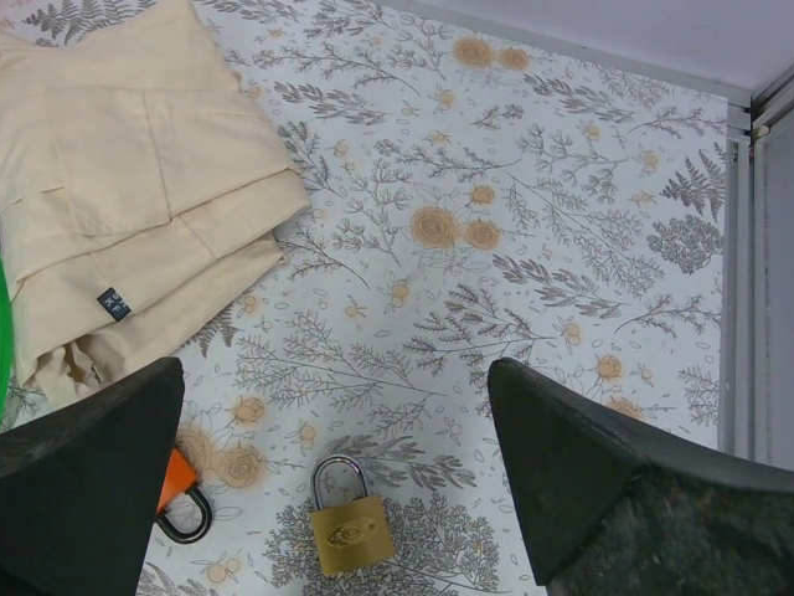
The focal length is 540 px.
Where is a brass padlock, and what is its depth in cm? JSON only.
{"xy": [350, 527], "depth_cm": 34.3}
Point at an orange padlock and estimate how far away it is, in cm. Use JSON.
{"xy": [181, 478], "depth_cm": 34.6}
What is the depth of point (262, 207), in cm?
39.4
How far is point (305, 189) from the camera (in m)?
0.410
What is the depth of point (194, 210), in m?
0.392
